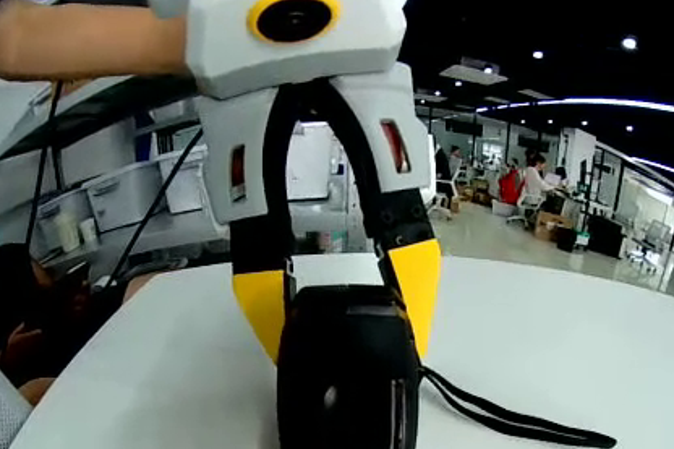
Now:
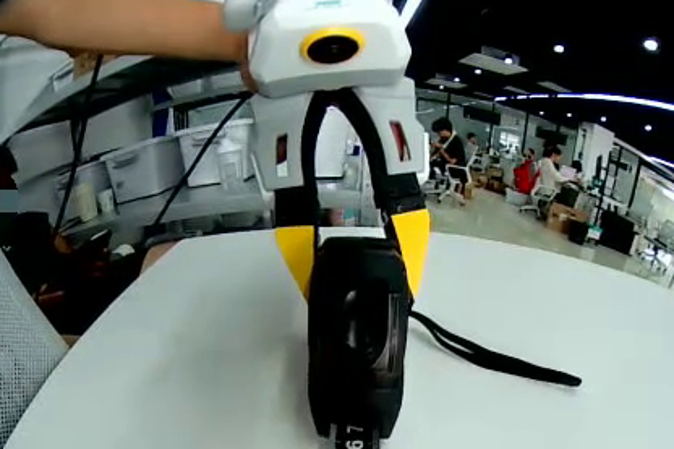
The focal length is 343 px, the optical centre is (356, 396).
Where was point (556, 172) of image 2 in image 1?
[541, 180]
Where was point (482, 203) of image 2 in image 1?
[468, 216]
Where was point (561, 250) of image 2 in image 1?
[551, 262]
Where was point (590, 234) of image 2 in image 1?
[578, 240]
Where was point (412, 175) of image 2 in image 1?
[414, 192]
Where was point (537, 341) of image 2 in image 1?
[558, 386]
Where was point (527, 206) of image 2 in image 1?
[514, 217]
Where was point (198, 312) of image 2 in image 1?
[166, 369]
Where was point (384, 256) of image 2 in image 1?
[383, 318]
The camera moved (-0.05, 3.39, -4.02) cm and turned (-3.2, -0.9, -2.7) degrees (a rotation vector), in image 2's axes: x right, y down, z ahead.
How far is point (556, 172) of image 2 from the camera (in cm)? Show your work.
Match in image 1: (541, 180)
Lens distortion: too large to triangulate
Depth by eye ≈ 329.1 cm
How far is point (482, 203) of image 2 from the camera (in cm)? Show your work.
Match in image 1: (468, 216)
Lens distortion: too large to triangulate
Depth by eye ≈ 394.3 cm
